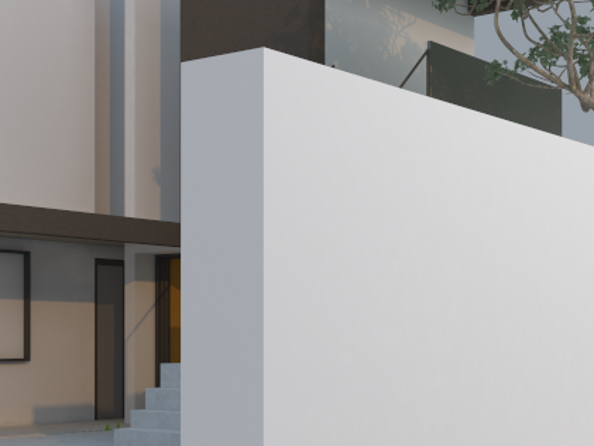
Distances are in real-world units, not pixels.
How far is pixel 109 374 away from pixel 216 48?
14.5ft

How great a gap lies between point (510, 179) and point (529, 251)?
0.49 metres

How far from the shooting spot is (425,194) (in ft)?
22.2

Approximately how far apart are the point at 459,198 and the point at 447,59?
629 centimetres

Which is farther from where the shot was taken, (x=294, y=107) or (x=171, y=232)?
(x=171, y=232)

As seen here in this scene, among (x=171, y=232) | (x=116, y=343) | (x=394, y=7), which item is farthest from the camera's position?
(x=116, y=343)

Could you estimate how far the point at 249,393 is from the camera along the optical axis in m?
5.55

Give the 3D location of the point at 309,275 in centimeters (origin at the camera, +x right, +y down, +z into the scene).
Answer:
(6, 25, 584)

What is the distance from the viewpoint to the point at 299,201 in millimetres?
5811

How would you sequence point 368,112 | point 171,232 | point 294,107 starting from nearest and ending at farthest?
point 294,107, point 368,112, point 171,232

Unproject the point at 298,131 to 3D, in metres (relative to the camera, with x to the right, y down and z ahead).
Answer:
(0.00, -0.42, 5.83)

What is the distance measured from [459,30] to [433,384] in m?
9.75

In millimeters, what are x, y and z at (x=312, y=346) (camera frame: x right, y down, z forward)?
(73, 578, 5830)

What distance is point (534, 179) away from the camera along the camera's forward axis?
787cm

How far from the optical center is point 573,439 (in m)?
8.19

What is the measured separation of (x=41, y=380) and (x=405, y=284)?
8872 mm

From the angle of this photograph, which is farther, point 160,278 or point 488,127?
point 160,278

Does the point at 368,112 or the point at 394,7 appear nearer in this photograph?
the point at 368,112

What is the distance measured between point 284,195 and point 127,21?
9.87m

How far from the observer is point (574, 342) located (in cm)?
828

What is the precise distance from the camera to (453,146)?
704cm

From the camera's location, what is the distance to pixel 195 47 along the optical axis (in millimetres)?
14040

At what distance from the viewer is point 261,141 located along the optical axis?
221 inches
